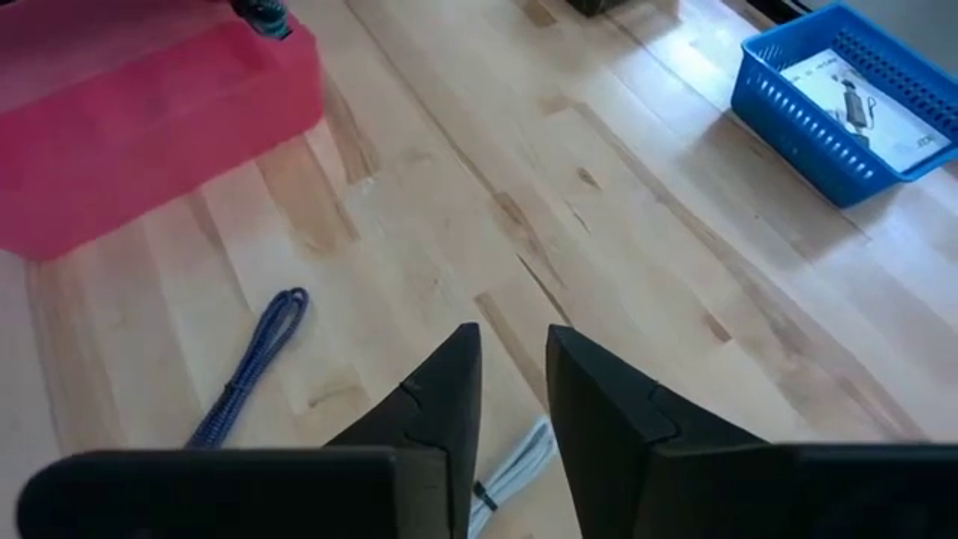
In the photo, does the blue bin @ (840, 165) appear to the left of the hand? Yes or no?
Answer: no
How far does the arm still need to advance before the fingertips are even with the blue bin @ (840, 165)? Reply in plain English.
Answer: In the pointing direction, the distance still to close between the jaws and the blue bin @ (840, 165) is 25.4 cm.
